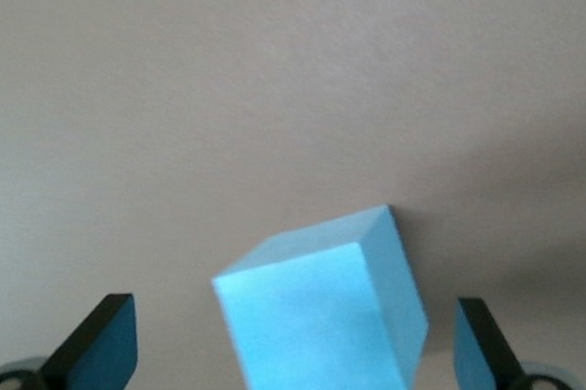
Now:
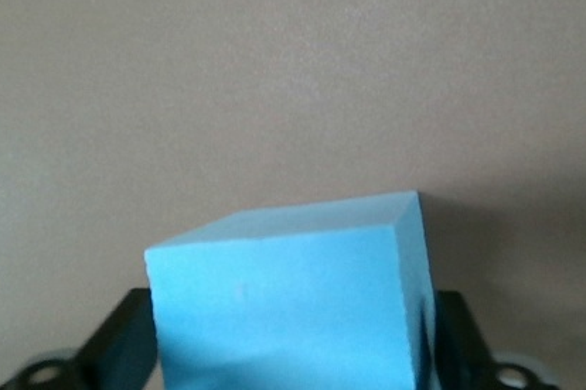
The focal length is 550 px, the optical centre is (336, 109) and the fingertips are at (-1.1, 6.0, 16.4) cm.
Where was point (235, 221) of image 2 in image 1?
[265, 247]
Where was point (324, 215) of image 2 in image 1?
[324, 235]
